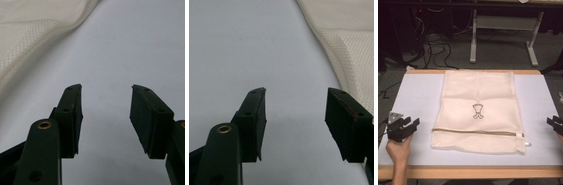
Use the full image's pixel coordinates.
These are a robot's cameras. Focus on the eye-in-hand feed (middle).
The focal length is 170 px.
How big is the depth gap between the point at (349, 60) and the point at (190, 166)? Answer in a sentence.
The distance from the camera to the point at (349, 60) exceeds that to the point at (190, 166) by 149 millimeters.

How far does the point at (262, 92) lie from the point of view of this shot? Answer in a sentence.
The z-distance from the camera to the point at (262, 92) is 103 millimeters.

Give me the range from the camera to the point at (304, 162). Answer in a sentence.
The point at (304, 162) lies at roughly 147 millimeters from the camera.

